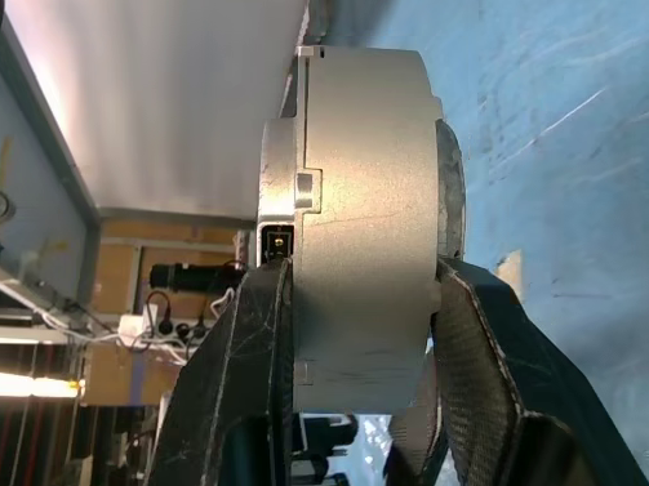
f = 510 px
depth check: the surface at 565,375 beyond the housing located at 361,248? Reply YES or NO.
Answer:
NO
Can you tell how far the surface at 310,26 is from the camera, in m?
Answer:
The surface at 310,26 sits about 0.762m away.
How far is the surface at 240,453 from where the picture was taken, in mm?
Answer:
Looks like 62mm.
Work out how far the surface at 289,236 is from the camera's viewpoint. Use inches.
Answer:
About 3.7in.
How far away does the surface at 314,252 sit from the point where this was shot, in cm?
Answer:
About 9.0cm from the camera.
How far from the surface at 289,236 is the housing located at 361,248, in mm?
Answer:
Around 14mm, point to point.
